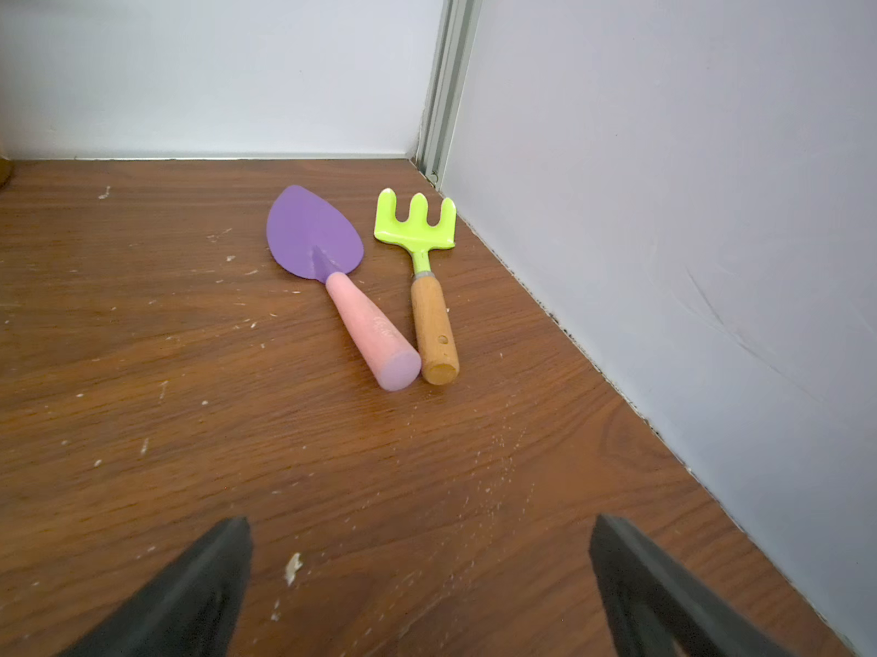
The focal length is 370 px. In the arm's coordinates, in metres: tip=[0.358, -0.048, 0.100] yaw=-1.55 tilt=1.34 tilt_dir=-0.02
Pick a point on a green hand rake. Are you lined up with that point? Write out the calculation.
Green hand rake: pixel (413, 222)
Going straight down, the gripper lands at: (379, 633)
Offset right in the picture ≈ 0.013 m
Offset up in the picture ≈ 0.281 m
Picture right, in the arm's axes = (cos(yaw), sin(yaw)) = (cos(-1.55), sin(-1.55)) = (0.021, -1.000)
Picture up, in the arm's axes = (-sin(yaw), cos(yaw)) = (1.000, 0.021)
Move = offset right × picture right + offset up × picture up = 0.013 × (0.021, -1.000) + 0.281 × (1.000, 0.021) = (0.281, -0.007) m
Target = tip + move = (0.358, -0.048) + (0.281, -0.007) = (0.639, -0.055) m
Distance to move = √(0.281² + (-0.007)²) = 0.281 m
Lined up (within 0.02 m)? 0.281 ≥ 0.02, so no
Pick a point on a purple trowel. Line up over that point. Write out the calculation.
Purple trowel: pixel (313, 233)
Going straight down, the gripper lands at: (379, 633)
Offset right in the picture ≈ -0.073 m
Offset up in the picture ≈ 0.252 m
Picture right, in the arm's axes = (cos(yaw), sin(yaw)) = (cos(-1.55), sin(-1.55)) = (0.021, -1.000)
Picture up, in the arm's axes = (-sin(yaw), cos(yaw)) = (1.000, 0.021)
Move = offset right × picture right + offset up × picture up = -0.073 × (0.021, -1.000) + 0.252 × (1.000, 0.021) = (0.250, 0.078) m
Target = tip + move = (0.358, -0.048) + (0.250, 0.078) = (0.608, 0.030) m
Distance to move = √(0.250² + 0.078²) = 0.262 m
Lined up before moving (within 0.02 m)? 0.262 ≥ 0.02, so no
